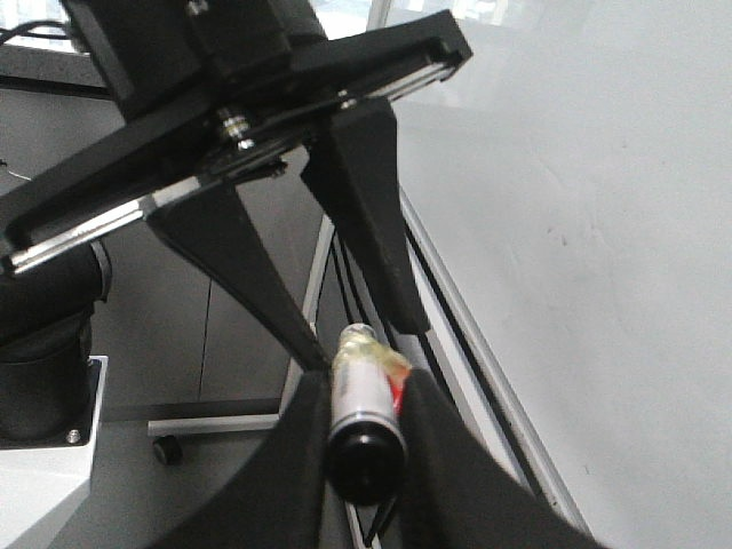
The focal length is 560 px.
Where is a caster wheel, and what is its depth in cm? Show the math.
Pixel: (166, 446)
Endpoints: (166, 436), (166, 464)
Size in the image = 464 - 436 = 28 px
Actual size ≈ 6.0 cm
Depth = focal length * actual size / size in the image = 560 * 6.0 / 28 = 120.0 cm
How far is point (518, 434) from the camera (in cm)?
39.9
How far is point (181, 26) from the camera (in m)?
0.136
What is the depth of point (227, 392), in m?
1.220
